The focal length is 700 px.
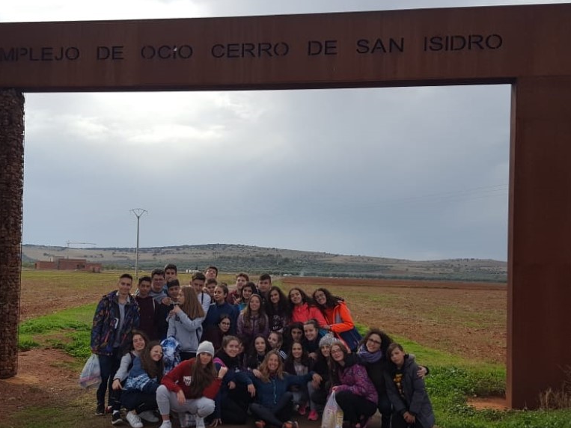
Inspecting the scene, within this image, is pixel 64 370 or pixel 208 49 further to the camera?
pixel 64 370

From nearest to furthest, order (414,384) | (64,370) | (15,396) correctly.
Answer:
(414,384) → (15,396) → (64,370)

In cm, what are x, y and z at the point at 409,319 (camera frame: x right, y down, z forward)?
(479, 410, 2714)

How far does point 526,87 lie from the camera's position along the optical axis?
913cm

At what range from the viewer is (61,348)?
14.2 meters

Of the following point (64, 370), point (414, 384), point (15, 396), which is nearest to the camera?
point (414, 384)

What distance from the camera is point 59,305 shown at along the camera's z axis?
92.0 ft

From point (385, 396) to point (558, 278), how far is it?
3.08 m

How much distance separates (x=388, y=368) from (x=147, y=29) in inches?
223

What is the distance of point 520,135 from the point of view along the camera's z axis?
29.8 ft

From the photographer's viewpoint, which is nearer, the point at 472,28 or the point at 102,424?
the point at 102,424

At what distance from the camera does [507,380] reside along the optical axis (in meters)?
9.17

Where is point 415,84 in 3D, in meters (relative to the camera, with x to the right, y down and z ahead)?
(1.74, -1.73, 9.45)

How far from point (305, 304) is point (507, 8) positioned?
462 cm

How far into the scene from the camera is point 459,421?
8.10 m

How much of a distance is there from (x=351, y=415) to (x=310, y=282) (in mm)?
62051

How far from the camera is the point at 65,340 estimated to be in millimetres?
15115

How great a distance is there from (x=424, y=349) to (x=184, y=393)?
10.8m

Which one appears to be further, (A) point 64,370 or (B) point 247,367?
(A) point 64,370

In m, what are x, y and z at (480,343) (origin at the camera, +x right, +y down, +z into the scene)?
(5.33, 3.56, 19.29)

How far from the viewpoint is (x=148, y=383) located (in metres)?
7.31

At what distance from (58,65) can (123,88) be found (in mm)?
954

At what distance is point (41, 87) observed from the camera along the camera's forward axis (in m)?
9.79
